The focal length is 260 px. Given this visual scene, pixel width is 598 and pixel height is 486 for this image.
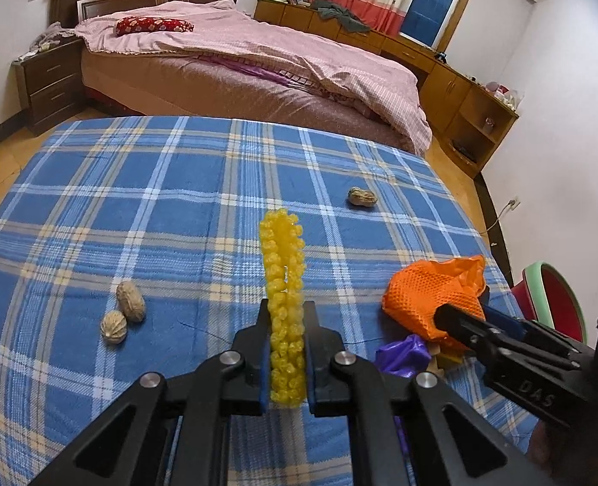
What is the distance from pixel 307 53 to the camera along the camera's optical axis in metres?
0.982

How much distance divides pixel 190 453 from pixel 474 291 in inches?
8.59

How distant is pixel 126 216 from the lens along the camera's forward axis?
168 mm

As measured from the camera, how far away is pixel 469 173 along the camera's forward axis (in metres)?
2.061

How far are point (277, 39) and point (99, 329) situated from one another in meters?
1.575

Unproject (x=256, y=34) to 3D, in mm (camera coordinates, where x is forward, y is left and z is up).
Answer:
(1166, 236, 1213)

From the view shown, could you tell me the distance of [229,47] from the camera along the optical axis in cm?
76.1

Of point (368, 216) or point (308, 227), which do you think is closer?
point (308, 227)

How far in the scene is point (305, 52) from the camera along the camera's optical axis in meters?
0.998

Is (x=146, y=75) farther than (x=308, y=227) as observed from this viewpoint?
Yes

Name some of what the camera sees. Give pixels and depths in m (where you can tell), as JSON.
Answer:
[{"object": "yellow foam net", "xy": [284, 282]}, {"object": "bench", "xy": [166, 214], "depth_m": 0.181}]

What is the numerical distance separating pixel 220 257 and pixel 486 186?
2.335m

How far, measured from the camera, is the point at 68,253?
0.133 meters

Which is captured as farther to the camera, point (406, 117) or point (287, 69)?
point (287, 69)

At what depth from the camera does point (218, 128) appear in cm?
27.4

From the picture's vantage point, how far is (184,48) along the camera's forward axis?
75.1cm

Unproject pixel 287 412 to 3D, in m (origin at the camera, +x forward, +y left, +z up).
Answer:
(0.122, 0.006, -0.093)

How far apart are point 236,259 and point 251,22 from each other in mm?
2372
